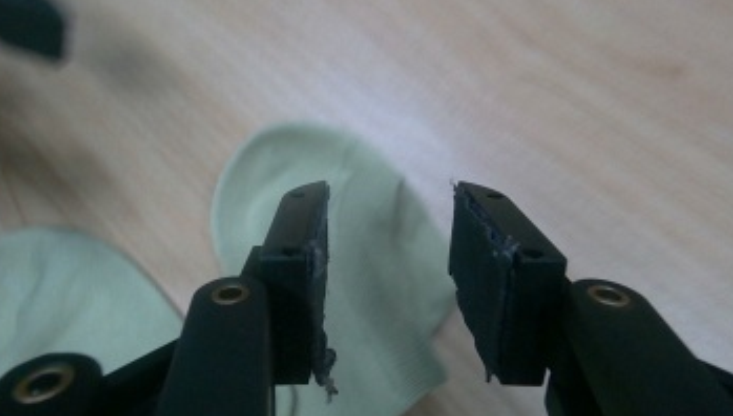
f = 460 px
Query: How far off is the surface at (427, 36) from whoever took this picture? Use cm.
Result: The camera is 19.8 centimeters from the surface at (427, 36).
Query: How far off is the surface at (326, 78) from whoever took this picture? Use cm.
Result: The camera is 19.0 centimeters from the surface at (326, 78).
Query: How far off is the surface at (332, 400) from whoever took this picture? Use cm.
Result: The camera is 13.4 centimeters from the surface at (332, 400).
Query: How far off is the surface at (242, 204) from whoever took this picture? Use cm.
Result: The camera is 16.8 centimeters from the surface at (242, 204).
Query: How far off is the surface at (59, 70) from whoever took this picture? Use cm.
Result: The camera is 19.4 centimeters from the surface at (59, 70).
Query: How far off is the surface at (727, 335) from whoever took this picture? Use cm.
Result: The camera is 15.2 centimeters from the surface at (727, 335).
